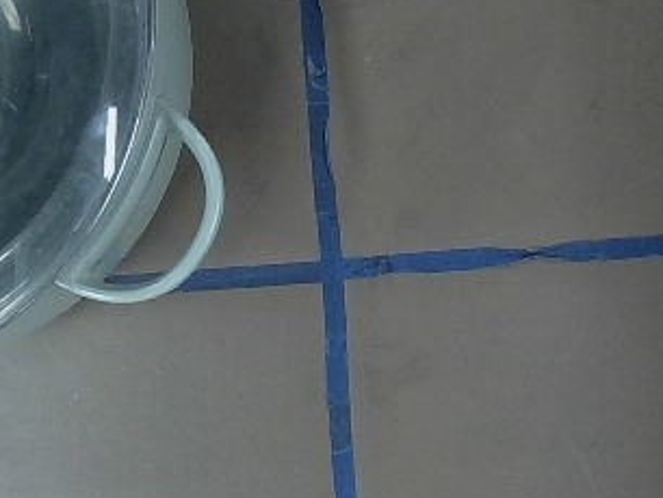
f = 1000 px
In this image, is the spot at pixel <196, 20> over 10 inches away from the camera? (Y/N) Y
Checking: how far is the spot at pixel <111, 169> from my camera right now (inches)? 12.9 inches
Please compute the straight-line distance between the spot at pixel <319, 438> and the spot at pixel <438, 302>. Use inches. 3.3 inches
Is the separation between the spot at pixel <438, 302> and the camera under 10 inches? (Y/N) N
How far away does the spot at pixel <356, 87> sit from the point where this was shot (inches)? 18.2 inches
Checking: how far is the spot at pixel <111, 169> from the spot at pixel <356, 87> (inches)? 6.5 inches
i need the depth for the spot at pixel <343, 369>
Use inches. 18.3 inches
